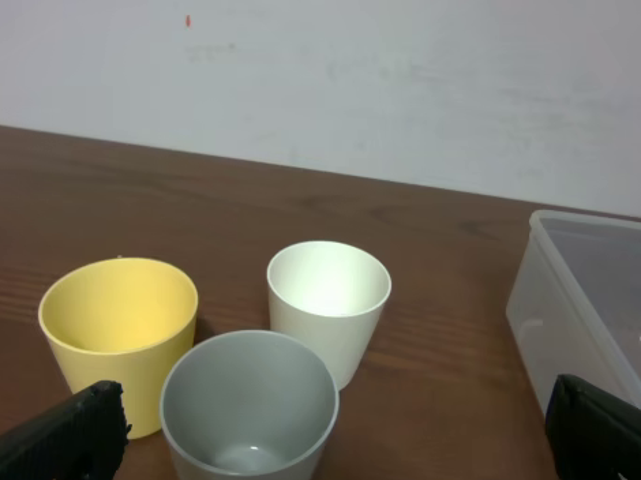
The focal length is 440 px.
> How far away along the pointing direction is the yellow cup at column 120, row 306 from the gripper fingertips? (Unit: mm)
~154 millimetres.
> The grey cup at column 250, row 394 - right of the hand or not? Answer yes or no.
No.
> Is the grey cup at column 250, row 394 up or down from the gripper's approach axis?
Down.
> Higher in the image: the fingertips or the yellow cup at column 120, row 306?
The yellow cup at column 120, row 306.
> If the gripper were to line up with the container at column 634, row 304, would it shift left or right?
Right.
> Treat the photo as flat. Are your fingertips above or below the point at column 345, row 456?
Above.
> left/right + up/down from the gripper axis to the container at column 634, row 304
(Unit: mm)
267 millimetres to the right, 143 millimetres down.
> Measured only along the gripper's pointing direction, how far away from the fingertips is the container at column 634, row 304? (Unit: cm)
~25.2 centimetres.
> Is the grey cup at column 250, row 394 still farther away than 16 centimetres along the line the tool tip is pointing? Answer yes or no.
No.
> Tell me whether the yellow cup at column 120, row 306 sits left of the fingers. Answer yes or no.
Yes.
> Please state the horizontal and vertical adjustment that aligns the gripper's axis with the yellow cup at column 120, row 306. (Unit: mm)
126 millimetres to the left, 79 millimetres down.
